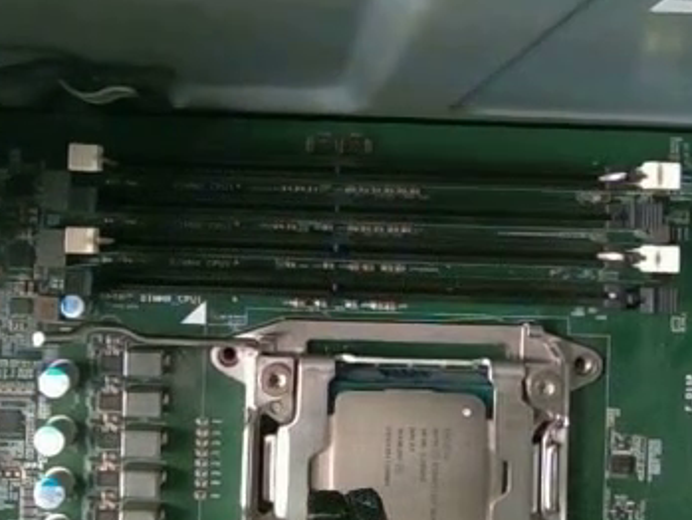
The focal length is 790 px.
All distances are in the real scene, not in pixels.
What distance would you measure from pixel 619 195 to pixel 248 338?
0.340 feet

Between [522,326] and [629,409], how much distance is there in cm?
3.7

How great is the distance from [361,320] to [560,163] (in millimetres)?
67

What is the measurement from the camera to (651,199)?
0.658 feet

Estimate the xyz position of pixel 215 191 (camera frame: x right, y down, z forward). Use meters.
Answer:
(-0.035, -0.018, 0.206)

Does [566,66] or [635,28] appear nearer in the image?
[635,28]

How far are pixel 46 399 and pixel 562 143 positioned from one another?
0.15 m

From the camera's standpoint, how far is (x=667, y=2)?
0.362ft

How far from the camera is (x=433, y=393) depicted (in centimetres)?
20.4

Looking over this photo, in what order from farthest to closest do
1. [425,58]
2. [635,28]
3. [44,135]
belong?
[44,135] → [425,58] → [635,28]

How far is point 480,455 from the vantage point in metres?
0.21

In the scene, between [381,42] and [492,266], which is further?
[492,266]

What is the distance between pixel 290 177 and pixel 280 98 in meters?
0.02

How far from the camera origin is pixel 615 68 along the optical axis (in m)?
0.15

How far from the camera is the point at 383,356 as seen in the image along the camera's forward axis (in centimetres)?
20.9

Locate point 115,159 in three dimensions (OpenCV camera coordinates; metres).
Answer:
(-0.061, -0.027, 0.203)

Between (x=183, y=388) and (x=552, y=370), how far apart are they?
9.6cm

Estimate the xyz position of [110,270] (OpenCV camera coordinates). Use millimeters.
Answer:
(-62, 3, 204)

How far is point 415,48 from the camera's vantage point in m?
0.14

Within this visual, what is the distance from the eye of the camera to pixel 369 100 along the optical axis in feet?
0.62

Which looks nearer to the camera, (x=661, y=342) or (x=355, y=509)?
(x=355, y=509)

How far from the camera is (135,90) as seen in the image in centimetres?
18.8

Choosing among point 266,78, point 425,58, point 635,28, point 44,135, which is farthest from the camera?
point 44,135
